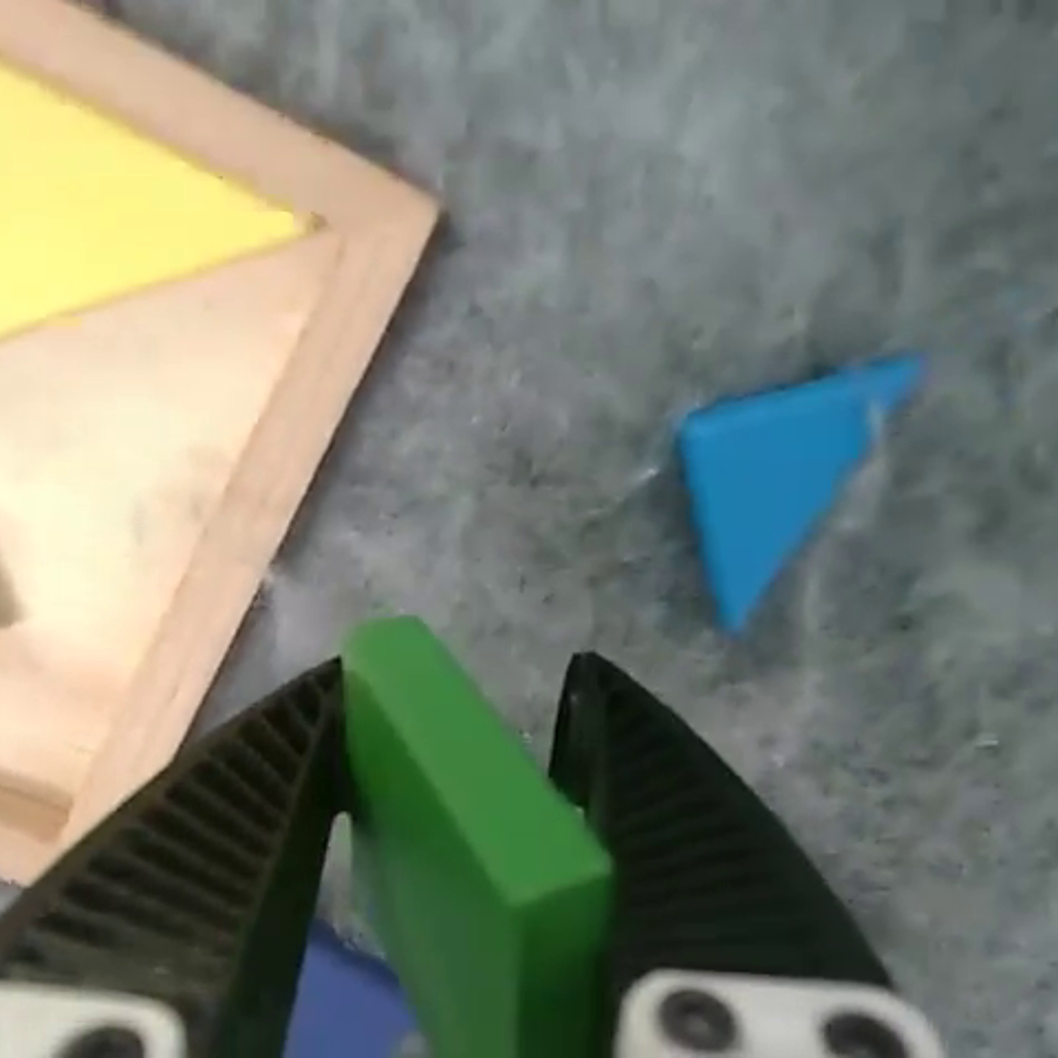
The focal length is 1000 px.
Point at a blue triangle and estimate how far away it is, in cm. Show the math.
Position in the image: (770, 457)
Endpoints: (706, 408), (835, 501)
Apparent size = √((835 - 706)² + (501 - 408)²) = 159 px
Physical size ≈ 2.5 cm
Distance = focal length · physical size / apparent size = 1000 · 2.5 / 159 = 15.7 cm
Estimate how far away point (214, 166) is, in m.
0.135
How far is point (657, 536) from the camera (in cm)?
15.9
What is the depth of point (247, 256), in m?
0.140
